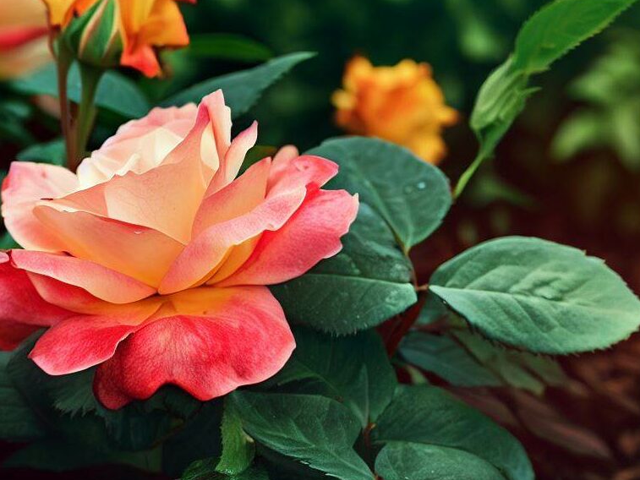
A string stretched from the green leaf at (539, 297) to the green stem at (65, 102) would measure 15.0 cm.
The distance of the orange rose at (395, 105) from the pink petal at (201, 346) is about 29.4 cm.
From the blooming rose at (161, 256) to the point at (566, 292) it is 10.7 cm.
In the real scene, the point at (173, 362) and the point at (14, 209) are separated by 6.1 cm, point to point.
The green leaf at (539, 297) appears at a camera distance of 36.1 cm.
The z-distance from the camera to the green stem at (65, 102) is 40.1 cm.
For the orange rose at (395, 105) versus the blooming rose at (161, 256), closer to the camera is the blooming rose.
